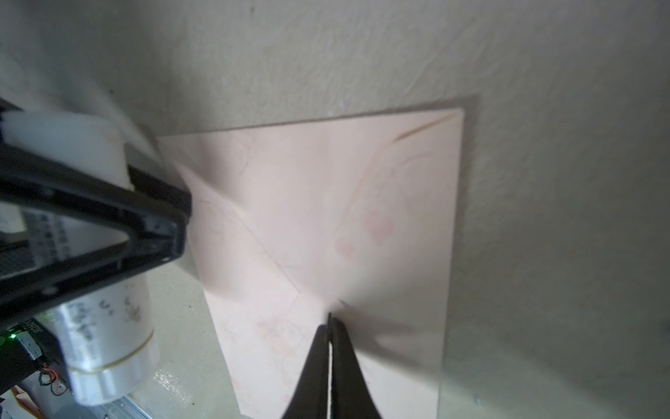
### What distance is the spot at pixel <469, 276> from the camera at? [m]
0.069 metres

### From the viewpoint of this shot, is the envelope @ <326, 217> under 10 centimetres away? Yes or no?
Yes

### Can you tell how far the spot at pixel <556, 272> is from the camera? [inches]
2.4 inches

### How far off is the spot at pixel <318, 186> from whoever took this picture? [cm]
7.5 centimetres

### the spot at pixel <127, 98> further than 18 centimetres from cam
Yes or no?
No

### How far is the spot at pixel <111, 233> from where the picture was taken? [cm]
7.0 centimetres

